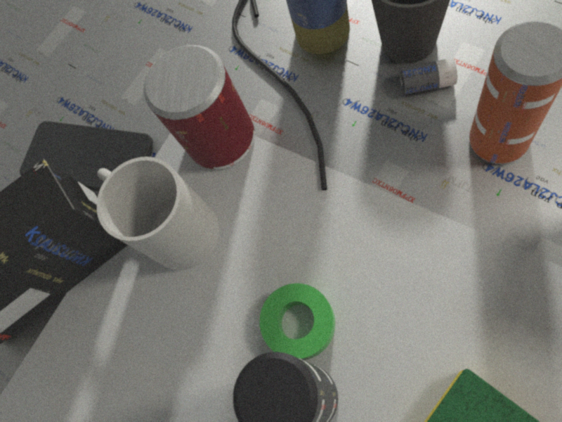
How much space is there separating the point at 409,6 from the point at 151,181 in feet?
0.89

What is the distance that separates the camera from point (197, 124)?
43.4cm

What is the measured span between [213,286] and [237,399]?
0.18 metres

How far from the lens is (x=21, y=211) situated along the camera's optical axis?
1.414 ft

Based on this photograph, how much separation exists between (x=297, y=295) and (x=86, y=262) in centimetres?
20.9

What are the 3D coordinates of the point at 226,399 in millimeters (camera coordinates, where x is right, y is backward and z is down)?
(-47, -441, 164)

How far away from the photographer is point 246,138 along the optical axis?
50.0 cm

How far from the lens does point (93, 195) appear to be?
51.0 cm

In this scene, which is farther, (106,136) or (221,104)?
(106,136)

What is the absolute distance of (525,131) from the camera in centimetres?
40.7

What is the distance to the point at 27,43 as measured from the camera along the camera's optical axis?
642 mm

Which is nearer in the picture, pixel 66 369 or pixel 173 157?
pixel 66 369

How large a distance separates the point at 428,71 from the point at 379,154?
3.56 inches

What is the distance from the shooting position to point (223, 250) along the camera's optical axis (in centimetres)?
49.0

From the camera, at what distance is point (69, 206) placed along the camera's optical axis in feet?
1.39

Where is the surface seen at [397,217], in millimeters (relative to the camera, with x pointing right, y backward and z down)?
(107, -465, 6)

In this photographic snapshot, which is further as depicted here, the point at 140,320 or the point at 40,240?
the point at 140,320
